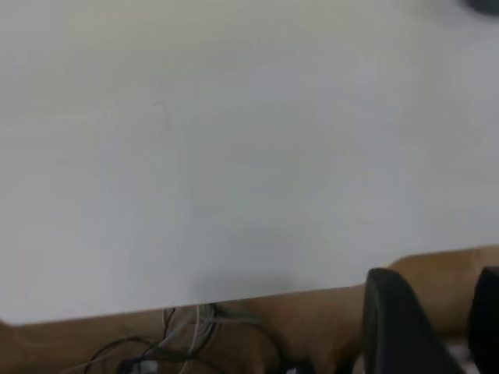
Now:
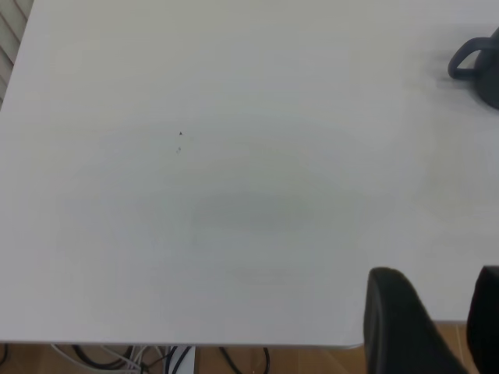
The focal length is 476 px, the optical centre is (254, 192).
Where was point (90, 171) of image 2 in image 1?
[85, 152]
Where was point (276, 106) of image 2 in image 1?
[256, 49]
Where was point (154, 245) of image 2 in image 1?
[164, 218]
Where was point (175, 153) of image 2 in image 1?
[164, 120]
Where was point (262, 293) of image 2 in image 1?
[271, 249]
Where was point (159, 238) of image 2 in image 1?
[166, 210]
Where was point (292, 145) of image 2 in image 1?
[279, 92]
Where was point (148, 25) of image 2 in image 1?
out of view
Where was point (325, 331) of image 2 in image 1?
[332, 275]
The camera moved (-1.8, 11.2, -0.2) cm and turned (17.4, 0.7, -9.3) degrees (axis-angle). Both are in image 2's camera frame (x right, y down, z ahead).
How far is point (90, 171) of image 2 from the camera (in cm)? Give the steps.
Match in image 1: (85, 152)
Lens distortion: small
Corrected for the turn = (85, 152) rotated by (-17.4, -0.7, 9.3) degrees = (73, 270)
Shift in y = 270 - 171 = 99 px
Pixels from centre = 270 - 192 = 78 px
Depth = (focal length · move down - pixels from centre · move ahead) / shift = (476 · 11.2 - 78 · (-0.2)) / 99 = (5331.2 - (-15.6)) / 99 = 5346.8 / 99 = 54.0 cm
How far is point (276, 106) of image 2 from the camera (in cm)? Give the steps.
Match in image 1: (256, 49)
Lens distortion: small
Corrected for the turn = (256, 49) rotated by (-17.4, -0.7, 9.3) degrees = (261, 199)
Shift in y = 199 - 106 = 93 px
Pixels from centre = 199 - 192 = 7 px
Depth = (focal length · move down - pixels from centre · move ahead) / shift = (476 · 11.2 - 7 · (-0.2)) / 93 = (5331.2 - (-1.4)) / 93 = 5332.6 / 93 = 57.3 cm
